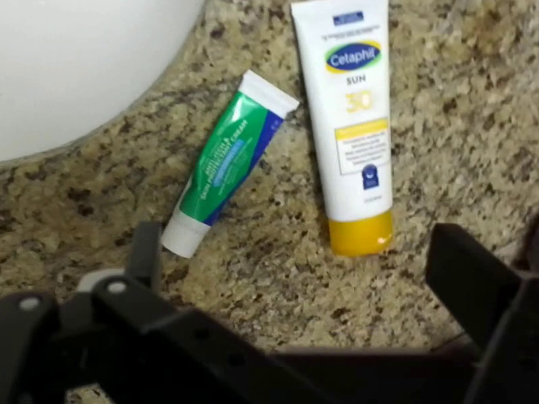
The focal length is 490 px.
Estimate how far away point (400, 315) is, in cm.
38.6
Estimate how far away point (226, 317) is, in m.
0.35
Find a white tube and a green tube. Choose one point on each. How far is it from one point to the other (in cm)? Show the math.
White tube: at (349, 121), depth ≈ 29.3 cm
Green tube: at (228, 166), depth ≈ 29.3 cm
Difference in the image plane ≈ 7.7 cm
Depth difference = 29.3 - 29.3 = 0.0 cm
Distance = √(difference in the image plane² + depth difference²) = √(7.7² + 0.0²) = 7.7 cm
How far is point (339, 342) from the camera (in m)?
0.38
